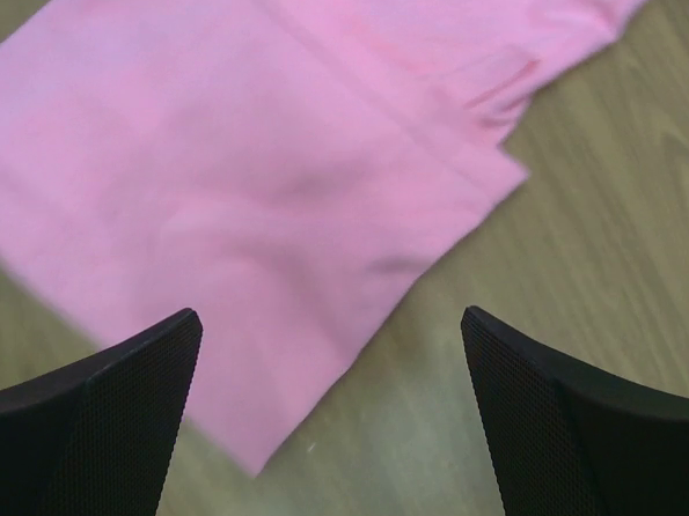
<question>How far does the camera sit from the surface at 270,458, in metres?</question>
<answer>I'd estimate 0.244 m.</answer>
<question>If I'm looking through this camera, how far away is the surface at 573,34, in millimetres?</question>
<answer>The surface at 573,34 sits about 254 mm away.</answer>
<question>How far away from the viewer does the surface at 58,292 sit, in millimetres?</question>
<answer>It's roughly 249 mm from the lens.</answer>
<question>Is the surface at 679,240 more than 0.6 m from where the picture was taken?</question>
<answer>Nope.</answer>
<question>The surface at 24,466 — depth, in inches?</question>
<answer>About 2.8 in.</answer>
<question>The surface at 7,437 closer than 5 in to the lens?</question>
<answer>Yep.</answer>
